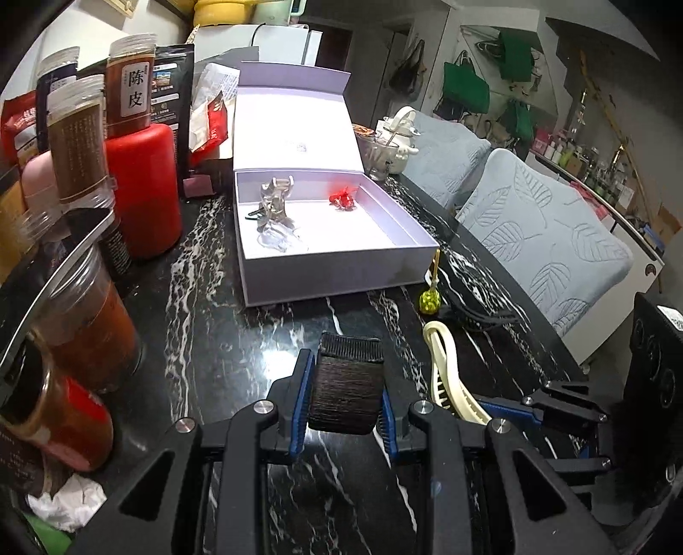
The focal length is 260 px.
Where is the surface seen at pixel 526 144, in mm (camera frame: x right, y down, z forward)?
(1774, -1370, 1737)

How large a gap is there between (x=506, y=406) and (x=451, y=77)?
2.115 metres

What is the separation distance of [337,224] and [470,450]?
36.0 centimetres

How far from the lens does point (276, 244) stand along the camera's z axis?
1.055ft

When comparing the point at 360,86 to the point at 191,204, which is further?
the point at 360,86

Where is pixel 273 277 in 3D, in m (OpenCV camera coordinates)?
(-0.061, -0.011, 0.234)

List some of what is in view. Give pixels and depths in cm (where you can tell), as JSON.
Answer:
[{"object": "glass cup", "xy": [378, 158]}, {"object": "clear glass figurine", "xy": [275, 209]}, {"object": "red canister", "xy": [143, 188], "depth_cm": 20.4}, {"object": "black marble table", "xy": [222, 325], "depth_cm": 22.5}, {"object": "dark ribbed block", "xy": [348, 384], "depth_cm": 8.8}, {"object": "open lilac box", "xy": [333, 282], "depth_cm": 26.9}]

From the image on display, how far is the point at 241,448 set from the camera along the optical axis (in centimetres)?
5.9

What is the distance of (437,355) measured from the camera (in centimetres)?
16.1

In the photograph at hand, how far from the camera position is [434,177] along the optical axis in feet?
2.624

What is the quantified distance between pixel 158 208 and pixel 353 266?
0.231 m

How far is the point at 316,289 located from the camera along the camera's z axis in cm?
26.6

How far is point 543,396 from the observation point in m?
0.126

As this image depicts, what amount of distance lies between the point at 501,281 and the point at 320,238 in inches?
12.09

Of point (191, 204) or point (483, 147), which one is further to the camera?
point (483, 147)

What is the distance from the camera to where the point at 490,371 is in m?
0.244

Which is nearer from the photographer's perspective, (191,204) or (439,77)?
(191,204)

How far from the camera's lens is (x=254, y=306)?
249 millimetres
